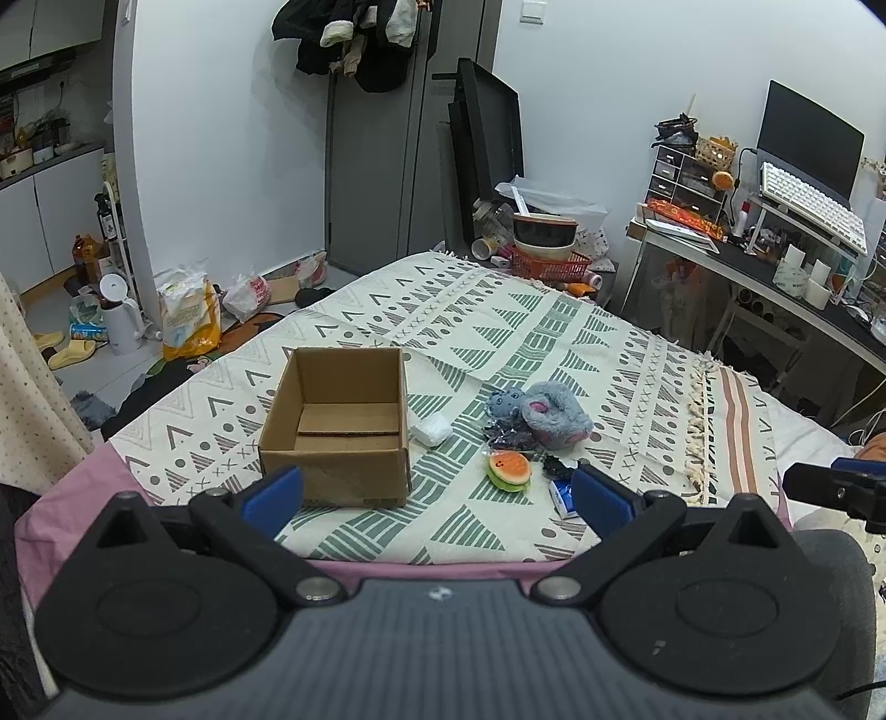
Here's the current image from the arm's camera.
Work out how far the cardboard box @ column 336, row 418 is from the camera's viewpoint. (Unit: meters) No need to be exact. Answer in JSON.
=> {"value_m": 0.57}
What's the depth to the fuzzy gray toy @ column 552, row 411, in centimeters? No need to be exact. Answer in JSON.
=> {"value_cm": 54}
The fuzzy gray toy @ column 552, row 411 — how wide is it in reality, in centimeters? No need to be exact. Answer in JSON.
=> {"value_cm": 7}
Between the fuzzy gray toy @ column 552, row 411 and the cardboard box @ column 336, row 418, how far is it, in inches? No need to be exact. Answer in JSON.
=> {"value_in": 12}
